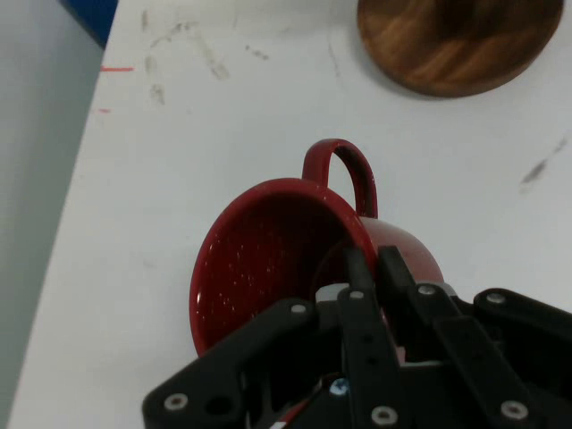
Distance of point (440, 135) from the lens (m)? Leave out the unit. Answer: 0.388
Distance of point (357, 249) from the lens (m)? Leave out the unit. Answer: 0.192
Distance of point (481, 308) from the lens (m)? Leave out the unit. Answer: 0.147
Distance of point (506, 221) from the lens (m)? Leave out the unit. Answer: 0.360
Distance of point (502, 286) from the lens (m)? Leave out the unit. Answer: 0.346
